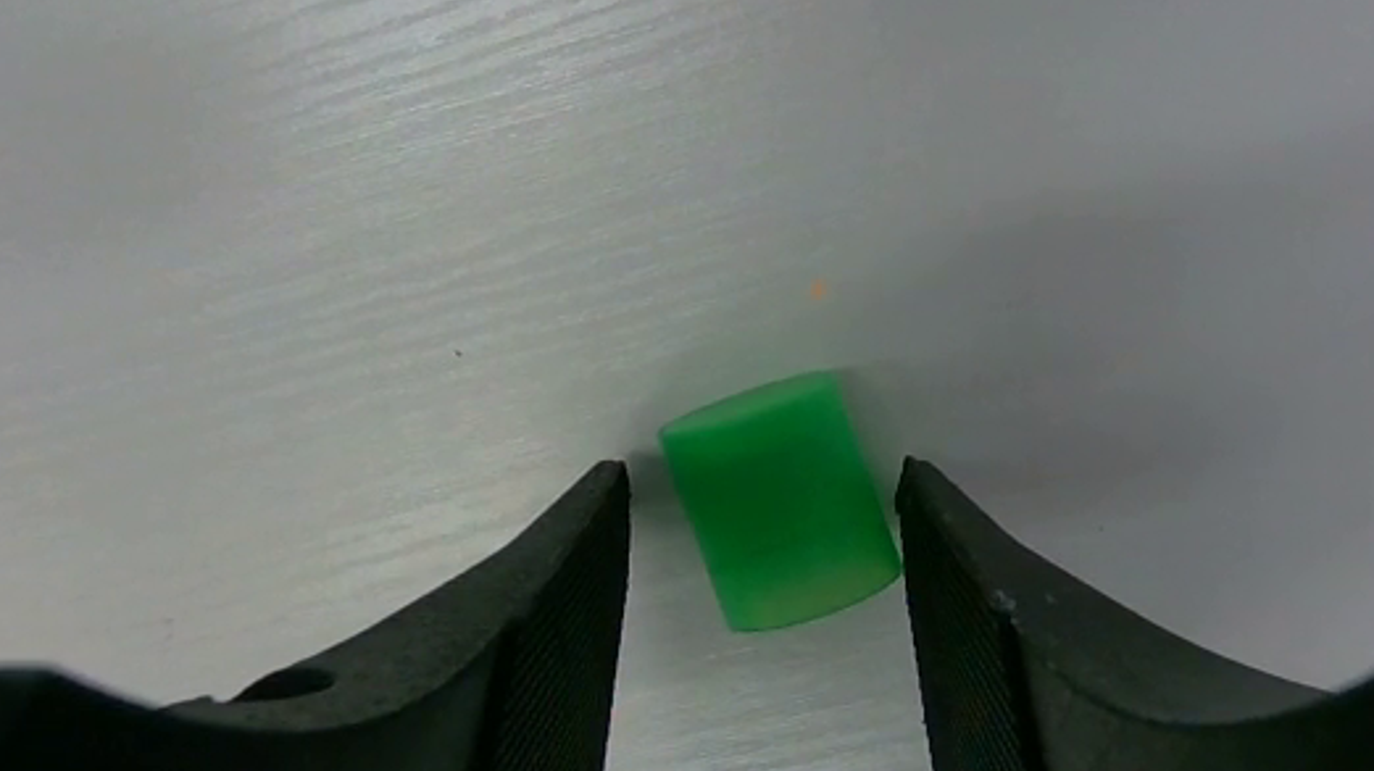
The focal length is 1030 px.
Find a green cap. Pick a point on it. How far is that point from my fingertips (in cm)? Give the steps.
Where the fingertips would meet: at (760, 499), depth ≈ 14.9 cm
Green cap: at (775, 485), depth ≈ 14.0 cm
Forward = object depth - fingertip depth = 14.0 - 14.9 = -0.9 cm
Right of the fingertips ≈ 0.2 cm
Down from the fingertips ≈ -0.3 cm
Total distance = √(forward² + right² + down²) = √((-0.9)² + 0.2² + (-0.3)²) = 1.0 cm
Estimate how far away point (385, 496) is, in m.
0.153
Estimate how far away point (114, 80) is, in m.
0.142
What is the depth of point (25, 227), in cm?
14.5
